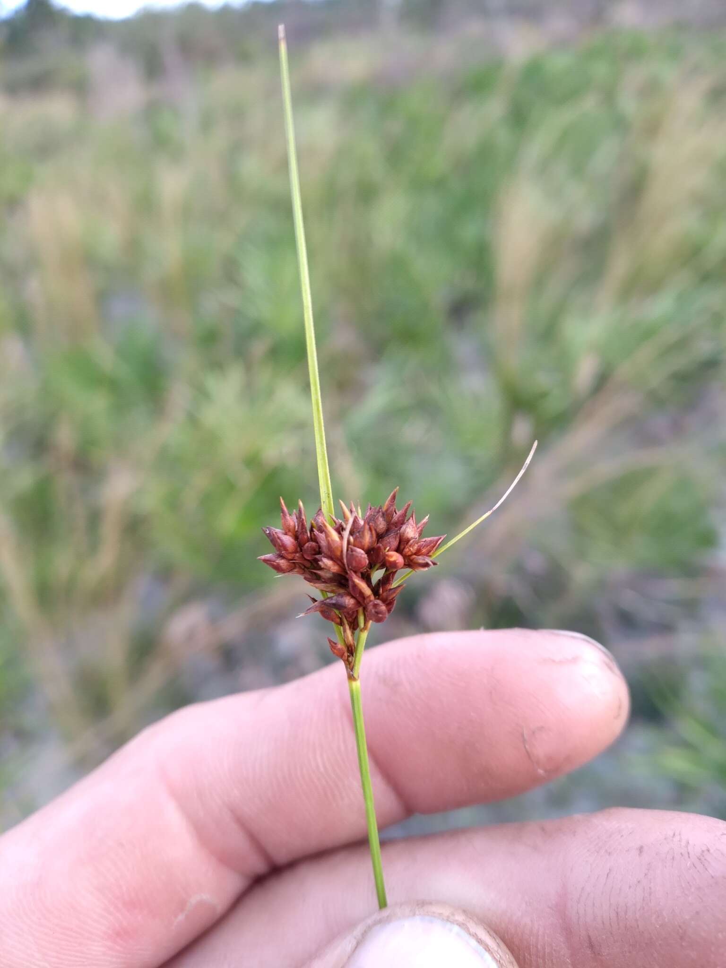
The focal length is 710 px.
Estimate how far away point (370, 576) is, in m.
0.08
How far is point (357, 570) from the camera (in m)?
0.08
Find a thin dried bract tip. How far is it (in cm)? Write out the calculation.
Position in the image: (481, 518)
Edges: (394, 586), (535, 448)
Size in pixels = sqrt((535 - 394)^2 + (586 - 448)^2) = 197 px
Actual size ≈ 2.1 cm
Distance from the camera = focal length * actual size / size in pixels = 710 * 2.1 / 197 = 7.6 cm
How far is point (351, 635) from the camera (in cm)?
8.5
